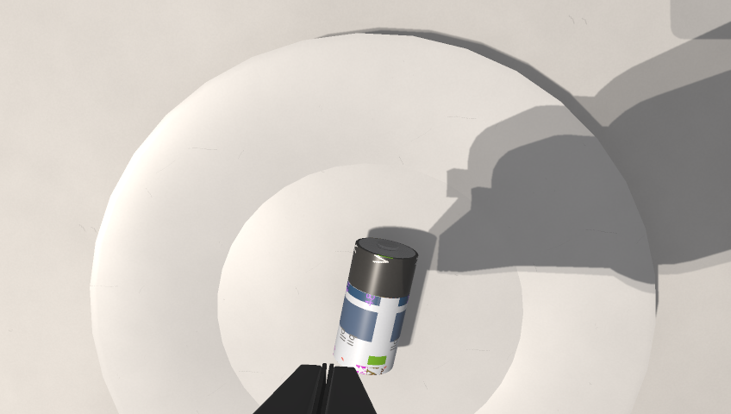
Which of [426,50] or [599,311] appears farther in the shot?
[599,311]

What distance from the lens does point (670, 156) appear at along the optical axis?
0.690ft

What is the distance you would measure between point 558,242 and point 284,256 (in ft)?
0.380

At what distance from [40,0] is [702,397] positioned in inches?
13.20

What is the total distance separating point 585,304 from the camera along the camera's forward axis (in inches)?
8.35

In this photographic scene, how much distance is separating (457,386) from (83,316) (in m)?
0.175

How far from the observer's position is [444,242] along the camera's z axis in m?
0.217

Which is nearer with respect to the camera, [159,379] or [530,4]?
[530,4]

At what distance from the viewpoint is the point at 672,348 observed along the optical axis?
0.227 metres

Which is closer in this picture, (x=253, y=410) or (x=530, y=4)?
(x=530, y=4)

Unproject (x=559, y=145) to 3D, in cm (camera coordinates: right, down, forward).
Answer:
(7.5, -2.4, 19.6)

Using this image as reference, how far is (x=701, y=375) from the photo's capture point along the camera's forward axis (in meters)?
0.229

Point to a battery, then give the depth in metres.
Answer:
(374, 305), 0.196 metres

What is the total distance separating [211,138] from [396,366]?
12.8 cm

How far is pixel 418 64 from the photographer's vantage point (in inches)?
7.54

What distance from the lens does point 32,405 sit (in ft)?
0.798

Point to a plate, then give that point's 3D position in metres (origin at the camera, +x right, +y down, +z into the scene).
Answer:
(387, 162), at (0.009, -0.018, 0.210)

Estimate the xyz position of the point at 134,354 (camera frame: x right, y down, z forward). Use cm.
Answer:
(-10.1, 6.5, 22.1)

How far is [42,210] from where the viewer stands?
22.4 centimetres
